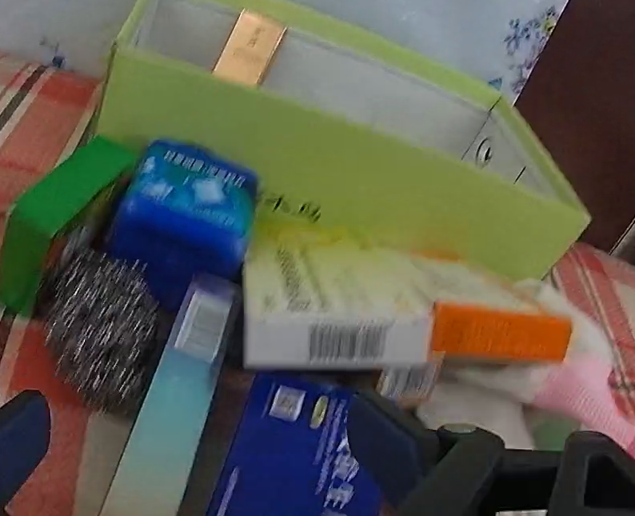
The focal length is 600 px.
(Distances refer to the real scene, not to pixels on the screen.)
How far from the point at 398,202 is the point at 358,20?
16.5cm

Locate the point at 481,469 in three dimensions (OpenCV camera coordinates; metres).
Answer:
(0.028, 0.034, 0.090)

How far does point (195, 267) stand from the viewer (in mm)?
240

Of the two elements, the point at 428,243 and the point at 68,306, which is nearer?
the point at 68,306

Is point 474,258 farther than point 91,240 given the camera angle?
Yes

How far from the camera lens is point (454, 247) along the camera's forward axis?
0.329 meters

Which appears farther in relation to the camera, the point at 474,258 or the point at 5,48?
the point at 5,48

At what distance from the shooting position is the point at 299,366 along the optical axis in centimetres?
20.9

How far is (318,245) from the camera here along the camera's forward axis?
0.277 meters

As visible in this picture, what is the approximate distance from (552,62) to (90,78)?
35.5 cm

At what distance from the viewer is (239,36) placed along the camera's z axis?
1.178 ft

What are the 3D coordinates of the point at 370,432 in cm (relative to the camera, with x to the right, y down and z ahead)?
(1.2, 3.8, 12.6)

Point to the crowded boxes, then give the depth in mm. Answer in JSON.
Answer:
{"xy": [333, 327], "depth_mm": 202}

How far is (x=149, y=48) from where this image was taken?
0.381m

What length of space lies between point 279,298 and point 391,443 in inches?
3.91

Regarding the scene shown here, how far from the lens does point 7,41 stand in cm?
36.4

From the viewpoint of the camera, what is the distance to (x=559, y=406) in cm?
23.9

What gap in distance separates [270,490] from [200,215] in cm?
11.0
